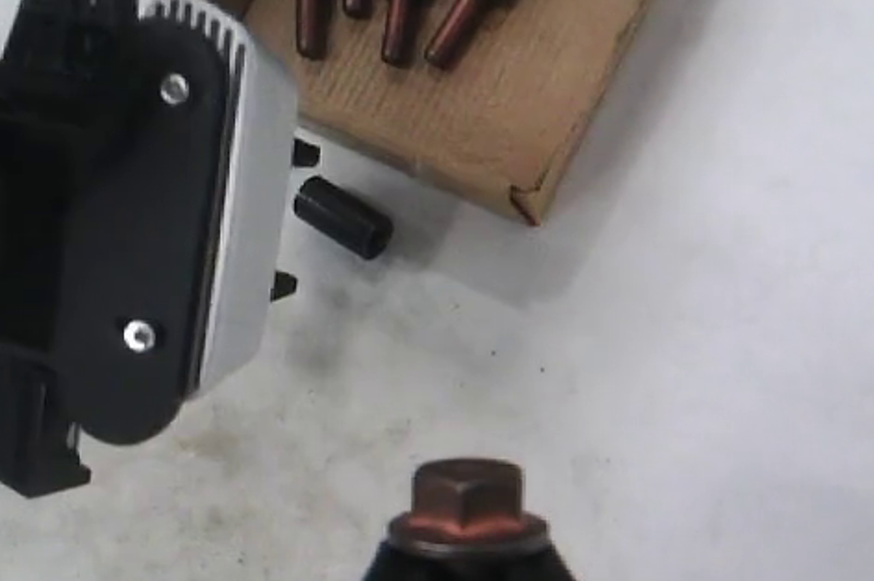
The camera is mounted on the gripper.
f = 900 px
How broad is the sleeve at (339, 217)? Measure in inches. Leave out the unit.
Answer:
0.7
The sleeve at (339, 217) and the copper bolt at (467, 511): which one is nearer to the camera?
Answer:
copper bolt
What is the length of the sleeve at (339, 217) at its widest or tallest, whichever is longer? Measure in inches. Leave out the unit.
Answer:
1.5
